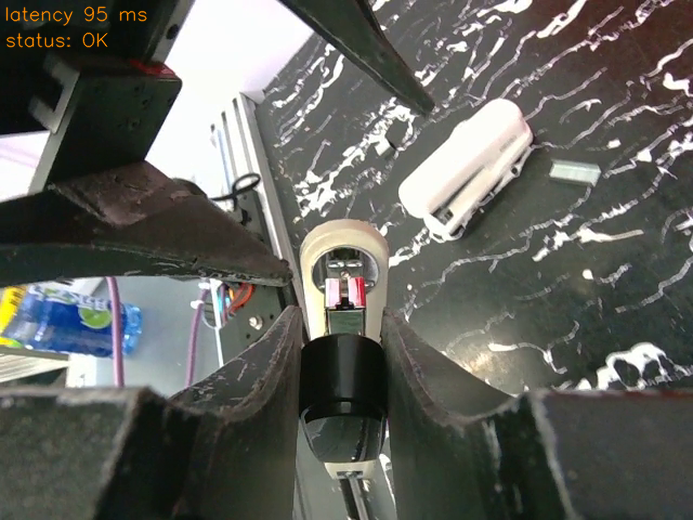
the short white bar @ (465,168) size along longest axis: 9.9 cm
